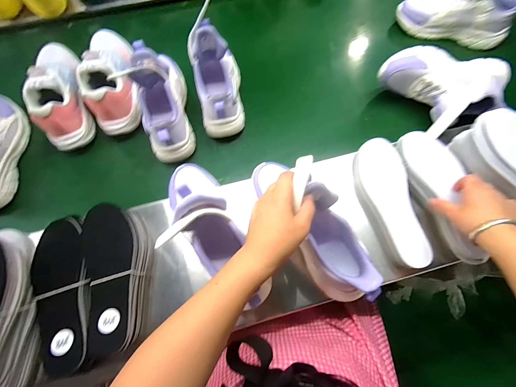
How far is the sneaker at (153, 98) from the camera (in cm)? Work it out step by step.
Edges: (132, 44), (195, 148)
True size across the line of sight ≈ 23.4 cm
Apparent size = √((195 - 132)² + (148 - 44)²) = 122 px
Focal length ≈ 250 px
Distance = focal length · true size / apparent size = 250 · 23.4 / 122 = 48.0 cm
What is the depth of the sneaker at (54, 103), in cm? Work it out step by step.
Edges: (44, 45), (70, 151)
True size across the line of sight ≈ 21.7 cm
Apparent size = √((70 - 44)² + (151 - 45)²) = 109 px
Distance = focal length · true size / apparent size = 250 · 21.7 / 109 = 49.8 cm
